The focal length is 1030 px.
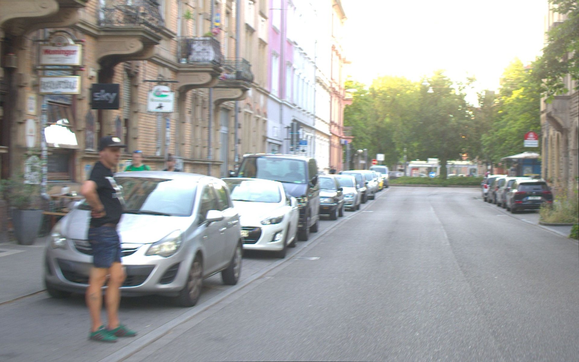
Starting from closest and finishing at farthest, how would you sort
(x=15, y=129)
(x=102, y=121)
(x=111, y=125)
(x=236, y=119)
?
(x=15, y=129) → (x=102, y=121) → (x=111, y=125) → (x=236, y=119)

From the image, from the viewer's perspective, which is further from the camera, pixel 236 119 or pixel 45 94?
pixel 236 119

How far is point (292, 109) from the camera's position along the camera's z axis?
55.0 m

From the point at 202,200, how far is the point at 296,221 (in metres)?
6.00

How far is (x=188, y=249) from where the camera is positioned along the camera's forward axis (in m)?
11.2

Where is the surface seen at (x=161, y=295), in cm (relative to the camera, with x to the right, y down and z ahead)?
(-133, 124, 1091)

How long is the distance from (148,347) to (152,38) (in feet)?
49.5

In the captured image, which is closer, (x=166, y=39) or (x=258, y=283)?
(x=258, y=283)

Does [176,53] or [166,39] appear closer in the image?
[166,39]

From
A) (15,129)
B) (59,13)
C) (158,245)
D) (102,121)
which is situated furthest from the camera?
(102,121)

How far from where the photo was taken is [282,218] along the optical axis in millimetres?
18476

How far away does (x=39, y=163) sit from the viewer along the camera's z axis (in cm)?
1932

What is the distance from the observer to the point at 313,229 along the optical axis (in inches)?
905

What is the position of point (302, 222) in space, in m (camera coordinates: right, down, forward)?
(0.28, 0.84, 19.49)

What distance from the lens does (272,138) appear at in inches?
1913

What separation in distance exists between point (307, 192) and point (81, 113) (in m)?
5.21

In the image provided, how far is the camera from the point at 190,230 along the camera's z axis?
1145cm

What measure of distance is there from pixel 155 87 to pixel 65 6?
9.91 meters

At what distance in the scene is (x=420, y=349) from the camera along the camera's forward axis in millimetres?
9132

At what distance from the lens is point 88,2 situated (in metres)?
18.7

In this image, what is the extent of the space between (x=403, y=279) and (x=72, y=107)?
9563 millimetres

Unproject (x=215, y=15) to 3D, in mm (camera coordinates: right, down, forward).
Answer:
(-2480, -5557, 35719)

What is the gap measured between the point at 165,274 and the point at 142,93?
16470mm
